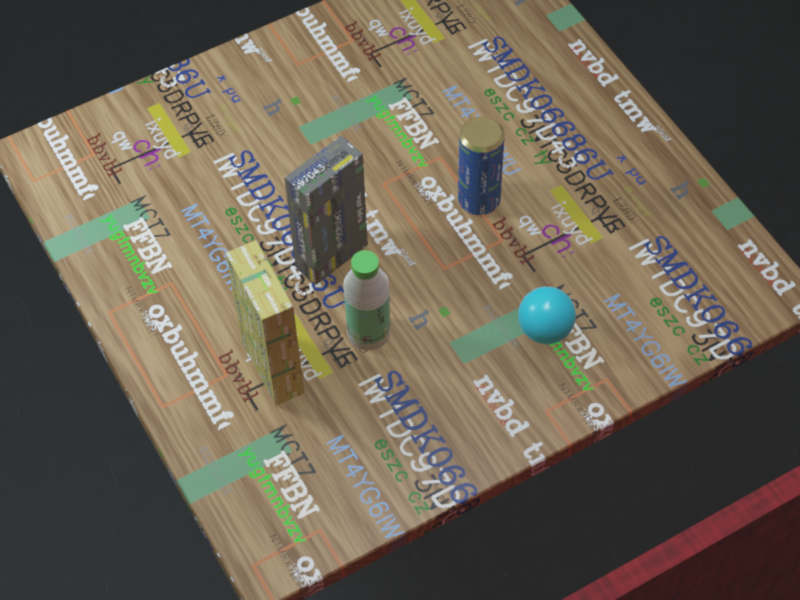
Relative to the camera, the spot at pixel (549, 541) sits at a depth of two hundred fifty-five centimetres.
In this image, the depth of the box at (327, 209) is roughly one hundred eighty-seven centimetres.
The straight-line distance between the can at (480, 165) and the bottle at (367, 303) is twenty-three centimetres.
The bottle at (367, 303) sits one hundred eighty-three centimetres from the camera.
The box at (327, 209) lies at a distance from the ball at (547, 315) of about twenty-eight centimetres.
